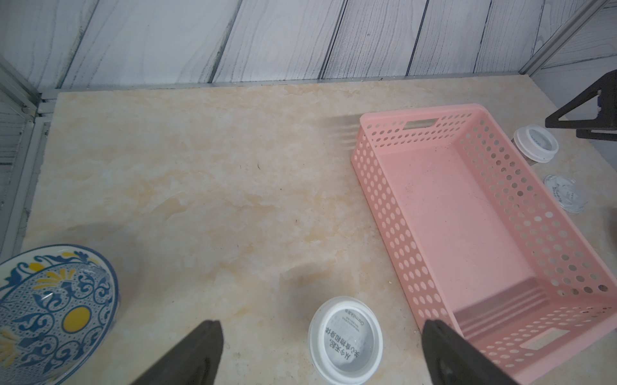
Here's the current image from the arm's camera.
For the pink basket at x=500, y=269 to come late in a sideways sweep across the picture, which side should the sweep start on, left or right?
left

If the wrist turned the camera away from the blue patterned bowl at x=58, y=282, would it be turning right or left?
right

